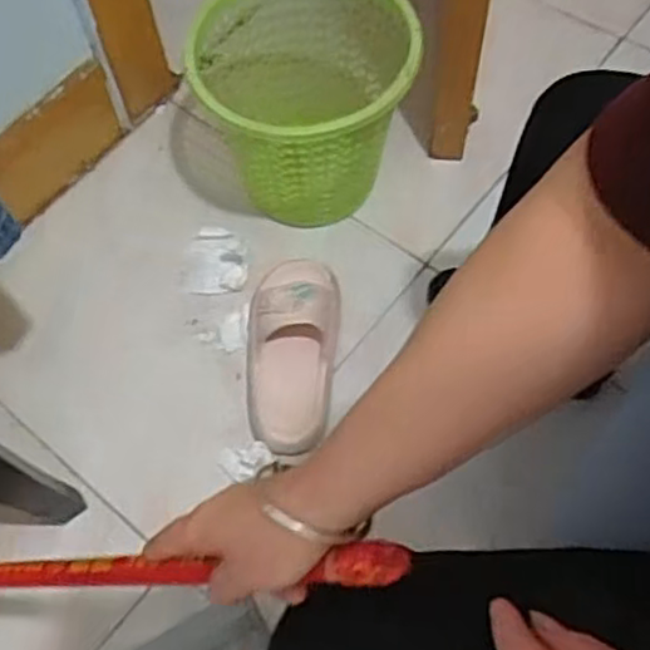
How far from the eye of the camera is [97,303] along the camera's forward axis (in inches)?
46.92

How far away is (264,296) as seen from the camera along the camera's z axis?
3.640ft

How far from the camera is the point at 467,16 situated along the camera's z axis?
3.755 ft

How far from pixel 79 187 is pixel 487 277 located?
0.990 m

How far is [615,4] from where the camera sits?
58.94 inches

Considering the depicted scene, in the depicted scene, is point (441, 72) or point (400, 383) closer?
point (400, 383)

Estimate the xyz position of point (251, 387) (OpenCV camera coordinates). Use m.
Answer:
(-0.095, 0.078, 1.089)

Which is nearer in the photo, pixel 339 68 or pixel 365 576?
pixel 365 576

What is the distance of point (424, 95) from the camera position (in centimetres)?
121.9

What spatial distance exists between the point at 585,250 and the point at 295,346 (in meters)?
0.714

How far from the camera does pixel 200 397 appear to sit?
1.110 m

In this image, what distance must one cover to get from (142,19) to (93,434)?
698 mm

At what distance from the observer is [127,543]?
3.376ft

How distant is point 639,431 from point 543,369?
0.730 ft

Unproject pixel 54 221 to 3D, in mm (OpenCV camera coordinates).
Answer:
(-410, -158, 1249)

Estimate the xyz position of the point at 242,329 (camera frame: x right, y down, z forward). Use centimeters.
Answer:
(-11.2, 0.4, 114.4)

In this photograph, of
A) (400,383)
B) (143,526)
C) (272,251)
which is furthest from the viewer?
(272,251)

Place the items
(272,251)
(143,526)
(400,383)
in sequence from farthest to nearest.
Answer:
(272,251), (143,526), (400,383)

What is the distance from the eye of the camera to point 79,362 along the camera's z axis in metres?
1.148

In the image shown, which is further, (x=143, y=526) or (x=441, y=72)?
(x=441, y=72)

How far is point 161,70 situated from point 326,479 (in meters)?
1.163

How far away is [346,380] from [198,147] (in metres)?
0.476

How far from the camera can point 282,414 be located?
1061mm
